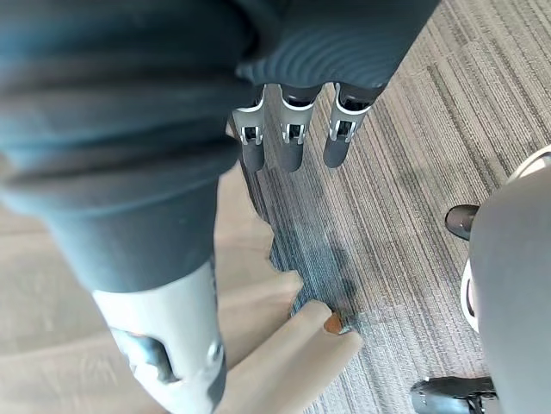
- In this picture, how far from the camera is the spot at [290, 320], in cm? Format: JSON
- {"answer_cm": 39.3}
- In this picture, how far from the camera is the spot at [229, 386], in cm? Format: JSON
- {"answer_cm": 29.1}
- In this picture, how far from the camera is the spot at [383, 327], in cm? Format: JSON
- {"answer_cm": 56.1}
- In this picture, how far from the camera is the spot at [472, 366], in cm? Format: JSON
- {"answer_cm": 49.4}
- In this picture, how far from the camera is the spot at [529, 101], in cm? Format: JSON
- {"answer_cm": 49.0}
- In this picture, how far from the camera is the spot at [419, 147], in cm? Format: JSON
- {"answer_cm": 55.9}
